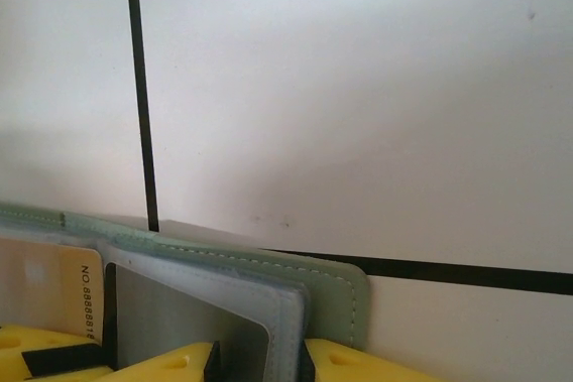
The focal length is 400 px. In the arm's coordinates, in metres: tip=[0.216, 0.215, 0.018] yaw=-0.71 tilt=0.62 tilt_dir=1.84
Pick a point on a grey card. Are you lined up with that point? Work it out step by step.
Grey card: pixel (168, 316)
Spot straight below the gripper: (260, 359)
Offset right in the image ≈ -0.031 m
Offset up in the image ≈ 0.004 m
Image right, in the arm's axes = (cos(yaw), sin(yaw)) = (cos(-0.71), sin(-0.71)) = (0.758, -0.652)
Image up, in the arm's axes = (-sin(yaw), cos(yaw)) = (0.652, 0.758)
Move = offset right × image right + offset up × image up = -0.031 × (0.758, -0.652) + 0.004 × (0.652, 0.758) = (-0.021, 0.023) m
Goal = tip + move = (0.216, 0.215) + (-0.021, 0.023) = (0.195, 0.238) m
Length of the move = √((-0.021)² + 0.023²) = 0.031 m
Lined up (within 0.02 m)? 0.031 ≥ 0.02, so no
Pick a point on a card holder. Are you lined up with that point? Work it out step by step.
Card holder: pixel (331, 291)
Spot straight below the gripper: (260, 359)
Offset right in the image ≈ 0.013 m
Offset up in the image ≈ 0.017 m
Image right, in the arm's axes = (cos(yaw), sin(yaw)) = (cos(-0.71), sin(-0.71)) = (0.758, -0.652)
Image up, in the arm's axes = (-sin(yaw), cos(yaw)) = (0.652, 0.758)
Move = offset right × image right + offset up × image up = 0.013 × (0.758, -0.652) + 0.017 × (0.652, 0.758) = (0.021, 0.004) m
Goal = tip + move = (0.216, 0.215) + (0.021, 0.004) = (0.237, 0.219) m
Length of the move = √(0.021² + 0.004²) = 0.021 m
Lined up (within 0.02 m)? 0.021 ≥ 0.02, so no
